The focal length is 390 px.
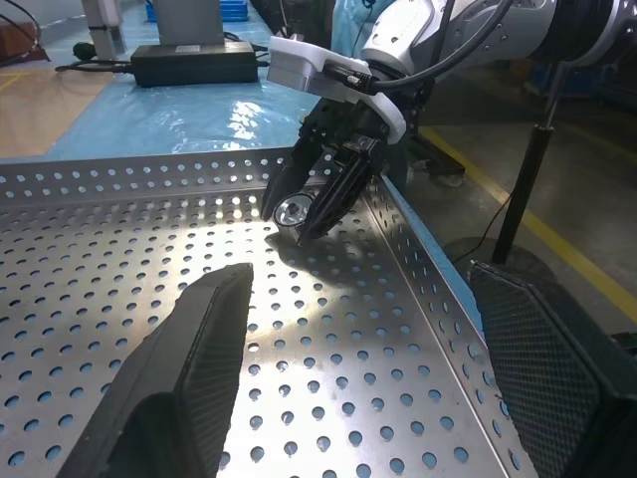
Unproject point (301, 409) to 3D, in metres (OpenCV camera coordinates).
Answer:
(-0.008, 0.080, 0.185)

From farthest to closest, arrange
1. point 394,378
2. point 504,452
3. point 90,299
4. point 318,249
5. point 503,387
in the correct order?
point 318,249 → point 90,299 → point 394,378 → point 504,452 → point 503,387

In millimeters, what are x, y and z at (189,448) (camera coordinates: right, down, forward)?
(-21, 34, 64)

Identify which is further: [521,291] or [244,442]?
[244,442]

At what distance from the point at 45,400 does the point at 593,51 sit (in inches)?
17.42

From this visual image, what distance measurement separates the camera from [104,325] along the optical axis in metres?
0.231

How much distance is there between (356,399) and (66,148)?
432 millimetres

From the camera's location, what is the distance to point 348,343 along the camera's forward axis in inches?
8.52

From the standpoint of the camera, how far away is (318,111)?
30.5 cm

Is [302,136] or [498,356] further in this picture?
[302,136]

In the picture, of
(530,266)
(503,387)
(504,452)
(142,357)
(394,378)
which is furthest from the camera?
(530,266)

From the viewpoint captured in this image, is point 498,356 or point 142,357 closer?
point 142,357

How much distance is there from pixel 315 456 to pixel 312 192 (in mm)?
235

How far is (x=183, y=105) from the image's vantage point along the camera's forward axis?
0.562 metres

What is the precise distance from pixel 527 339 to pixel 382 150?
8.48 inches

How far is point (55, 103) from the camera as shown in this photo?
1.882 feet

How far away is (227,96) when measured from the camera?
1.964 feet

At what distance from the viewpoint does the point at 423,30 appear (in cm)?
27.5

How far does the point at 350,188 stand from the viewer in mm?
276

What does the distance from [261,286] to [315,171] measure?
5.76 inches

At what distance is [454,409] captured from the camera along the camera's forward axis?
7.27 inches

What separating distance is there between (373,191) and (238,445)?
0.223m

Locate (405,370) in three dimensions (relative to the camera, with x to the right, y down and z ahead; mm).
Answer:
(45, 67, 201)
